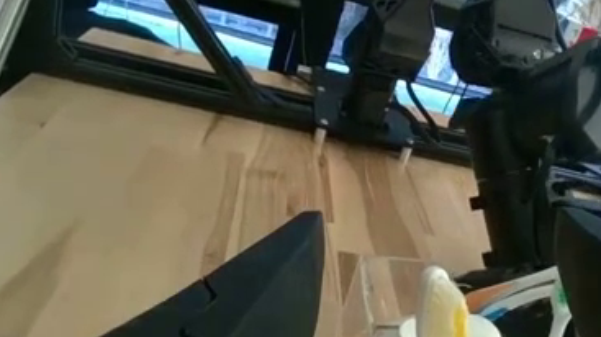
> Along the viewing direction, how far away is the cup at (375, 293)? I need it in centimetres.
around 41.1 centimetres
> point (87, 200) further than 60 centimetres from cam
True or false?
false
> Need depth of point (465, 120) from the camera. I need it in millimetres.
around 373 millimetres
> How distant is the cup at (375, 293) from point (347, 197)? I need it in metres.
around 0.134 metres
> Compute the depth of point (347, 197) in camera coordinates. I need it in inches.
around 20.7 inches
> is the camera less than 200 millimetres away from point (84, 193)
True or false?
false
